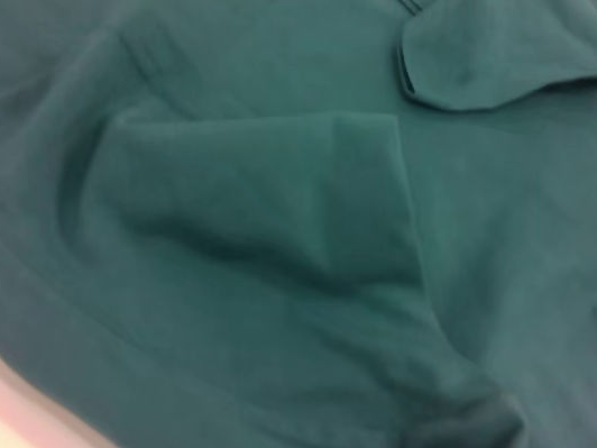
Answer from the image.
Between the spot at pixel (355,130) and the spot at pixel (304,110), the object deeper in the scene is the spot at pixel (304,110).
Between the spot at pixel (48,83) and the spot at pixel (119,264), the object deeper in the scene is the spot at pixel (48,83).
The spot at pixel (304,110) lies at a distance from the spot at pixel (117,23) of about 8.3 centimetres.
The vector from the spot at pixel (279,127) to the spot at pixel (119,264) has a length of 7.2 centimetres.
